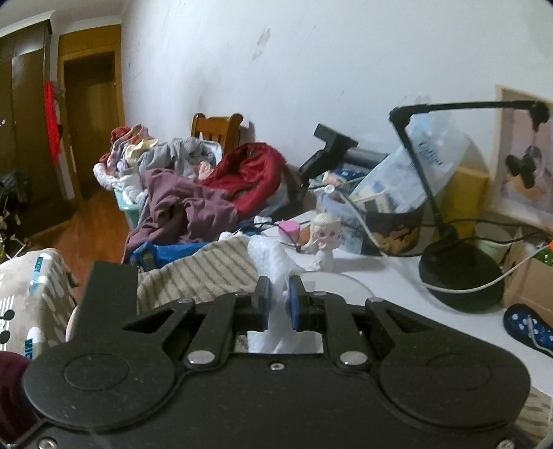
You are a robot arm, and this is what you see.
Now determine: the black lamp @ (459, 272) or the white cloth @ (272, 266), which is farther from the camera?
The black lamp is further.
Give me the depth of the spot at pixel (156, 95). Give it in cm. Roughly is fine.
Estimated at 156 cm.
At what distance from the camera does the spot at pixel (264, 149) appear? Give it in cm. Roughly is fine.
74 cm or so.
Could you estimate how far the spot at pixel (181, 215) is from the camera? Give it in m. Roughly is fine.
The depth is 0.58 m.
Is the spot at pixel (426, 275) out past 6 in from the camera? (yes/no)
yes
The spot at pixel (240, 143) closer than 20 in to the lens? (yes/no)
no
